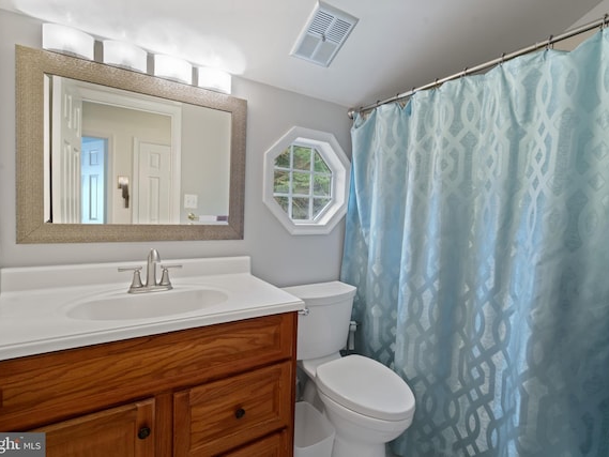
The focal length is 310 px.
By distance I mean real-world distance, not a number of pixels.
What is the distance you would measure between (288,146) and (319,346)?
113 cm

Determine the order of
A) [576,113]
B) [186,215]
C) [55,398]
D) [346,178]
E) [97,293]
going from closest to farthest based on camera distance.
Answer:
1. [55,398]
2. [576,113]
3. [97,293]
4. [186,215]
5. [346,178]

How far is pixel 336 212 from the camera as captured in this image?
6.58ft

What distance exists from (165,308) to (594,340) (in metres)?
1.61

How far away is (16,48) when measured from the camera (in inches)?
46.2

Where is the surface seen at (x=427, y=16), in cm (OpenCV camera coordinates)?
(57, -97, 139)

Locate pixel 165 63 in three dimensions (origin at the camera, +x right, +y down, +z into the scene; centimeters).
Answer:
(-63, -75, 141)

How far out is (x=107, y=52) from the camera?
129cm

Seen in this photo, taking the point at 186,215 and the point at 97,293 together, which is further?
the point at 186,215

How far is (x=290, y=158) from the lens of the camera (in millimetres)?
1886

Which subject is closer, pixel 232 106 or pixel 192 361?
pixel 192 361

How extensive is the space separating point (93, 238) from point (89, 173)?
0.27 metres

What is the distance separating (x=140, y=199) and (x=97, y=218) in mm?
184

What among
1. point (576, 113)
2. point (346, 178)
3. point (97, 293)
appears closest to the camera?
point (576, 113)

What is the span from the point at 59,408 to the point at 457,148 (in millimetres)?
1713

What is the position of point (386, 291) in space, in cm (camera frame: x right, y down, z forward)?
(48, 37, 177)

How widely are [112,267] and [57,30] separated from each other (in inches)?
37.1

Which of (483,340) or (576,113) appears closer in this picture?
(576,113)

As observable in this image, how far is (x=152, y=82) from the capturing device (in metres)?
1.41

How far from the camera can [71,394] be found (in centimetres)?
85

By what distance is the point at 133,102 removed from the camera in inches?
54.7

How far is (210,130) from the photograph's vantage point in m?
1.56

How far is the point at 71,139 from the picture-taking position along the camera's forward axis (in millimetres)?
1288
